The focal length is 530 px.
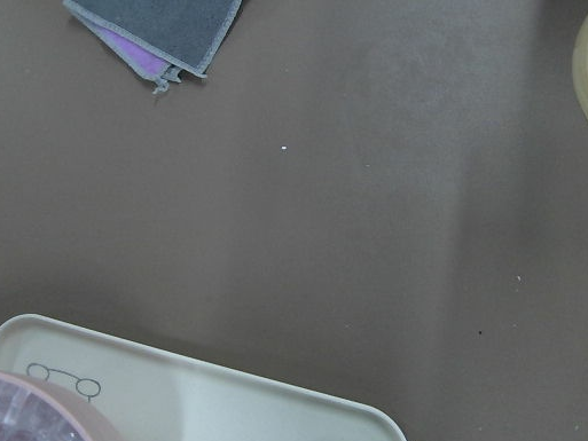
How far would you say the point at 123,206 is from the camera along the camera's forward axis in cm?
39.7

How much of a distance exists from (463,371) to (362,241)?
107 millimetres

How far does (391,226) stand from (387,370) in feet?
0.317

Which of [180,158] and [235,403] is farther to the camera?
[180,158]

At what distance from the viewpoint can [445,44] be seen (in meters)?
0.382

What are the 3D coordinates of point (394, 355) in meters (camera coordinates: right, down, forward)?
(0.067, 0.090, 0.354)

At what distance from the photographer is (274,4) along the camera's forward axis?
0.406 m

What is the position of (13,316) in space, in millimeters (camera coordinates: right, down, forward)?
(-212, 73, 396)

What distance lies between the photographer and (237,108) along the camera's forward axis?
39.7cm

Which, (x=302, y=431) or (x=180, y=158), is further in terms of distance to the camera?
(x=180, y=158)

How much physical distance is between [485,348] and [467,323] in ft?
0.063

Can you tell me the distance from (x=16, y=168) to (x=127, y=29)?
141mm

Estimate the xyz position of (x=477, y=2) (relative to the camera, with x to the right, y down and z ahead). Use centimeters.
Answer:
(13.2, -15.7, 38.3)

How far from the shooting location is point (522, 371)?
0.342 metres

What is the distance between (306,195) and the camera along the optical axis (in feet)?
1.244

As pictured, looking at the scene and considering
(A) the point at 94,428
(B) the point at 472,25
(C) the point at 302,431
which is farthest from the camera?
(B) the point at 472,25

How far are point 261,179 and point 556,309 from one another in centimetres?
21.5

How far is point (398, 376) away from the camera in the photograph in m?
0.352

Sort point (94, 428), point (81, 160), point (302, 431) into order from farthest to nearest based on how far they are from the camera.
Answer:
point (81, 160) > point (302, 431) > point (94, 428)

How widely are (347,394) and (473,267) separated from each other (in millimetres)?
119

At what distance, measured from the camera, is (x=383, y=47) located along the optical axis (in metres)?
0.388

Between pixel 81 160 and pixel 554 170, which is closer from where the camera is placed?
pixel 554 170

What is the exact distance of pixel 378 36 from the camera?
39.0cm
